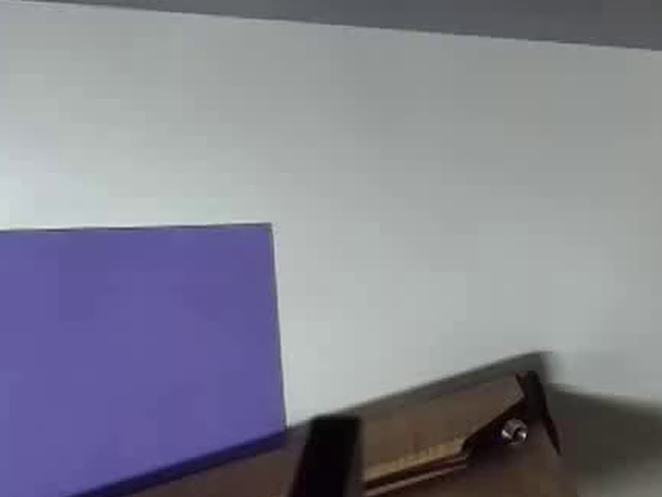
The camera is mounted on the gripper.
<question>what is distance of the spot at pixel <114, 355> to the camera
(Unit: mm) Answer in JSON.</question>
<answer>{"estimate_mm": 509}</answer>
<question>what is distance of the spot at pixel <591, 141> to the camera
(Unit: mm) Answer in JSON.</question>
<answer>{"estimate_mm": 504}</answer>
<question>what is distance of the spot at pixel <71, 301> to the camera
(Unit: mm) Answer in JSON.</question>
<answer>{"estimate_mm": 504}</answer>
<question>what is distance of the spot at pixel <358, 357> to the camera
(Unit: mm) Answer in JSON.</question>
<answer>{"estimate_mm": 517}</answer>
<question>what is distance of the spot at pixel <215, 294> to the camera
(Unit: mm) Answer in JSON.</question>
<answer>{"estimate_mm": 507}</answer>
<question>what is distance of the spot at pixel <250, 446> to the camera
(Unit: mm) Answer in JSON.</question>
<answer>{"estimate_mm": 522}</answer>
